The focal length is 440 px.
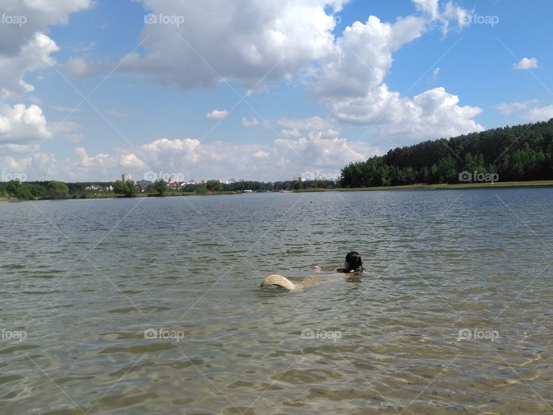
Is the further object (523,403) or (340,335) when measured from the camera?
(340,335)

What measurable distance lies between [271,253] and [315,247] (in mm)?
3482

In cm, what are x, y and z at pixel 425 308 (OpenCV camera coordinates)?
(440, 298, 1271)

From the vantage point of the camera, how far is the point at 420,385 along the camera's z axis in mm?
7657

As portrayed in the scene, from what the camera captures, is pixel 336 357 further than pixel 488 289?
No

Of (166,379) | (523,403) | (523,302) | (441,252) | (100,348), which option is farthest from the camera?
(441,252)

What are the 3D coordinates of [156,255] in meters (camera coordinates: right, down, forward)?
(-7.04, 2.87, 26.60)

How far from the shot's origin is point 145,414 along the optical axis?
7.18 m

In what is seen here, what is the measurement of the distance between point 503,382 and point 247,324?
6.57 meters

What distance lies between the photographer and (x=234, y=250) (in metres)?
28.4

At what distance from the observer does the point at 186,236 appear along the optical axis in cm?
3812

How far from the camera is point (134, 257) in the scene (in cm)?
2630

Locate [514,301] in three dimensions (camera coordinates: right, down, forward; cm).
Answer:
(726, 289, 1302)

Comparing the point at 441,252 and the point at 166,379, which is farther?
the point at 441,252

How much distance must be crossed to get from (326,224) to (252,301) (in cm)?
3378

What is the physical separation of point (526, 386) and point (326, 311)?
21.1 feet

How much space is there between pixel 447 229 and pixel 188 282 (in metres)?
25.2

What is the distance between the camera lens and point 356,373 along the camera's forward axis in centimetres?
834

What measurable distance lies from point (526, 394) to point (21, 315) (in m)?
13.6

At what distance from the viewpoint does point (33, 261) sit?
989 inches

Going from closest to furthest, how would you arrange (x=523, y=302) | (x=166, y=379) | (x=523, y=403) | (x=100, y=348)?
(x=523, y=403)
(x=166, y=379)
(x=100, y=348)
(x=523, y=302)

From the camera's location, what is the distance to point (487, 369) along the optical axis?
26.8 feet

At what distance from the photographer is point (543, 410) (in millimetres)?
6535
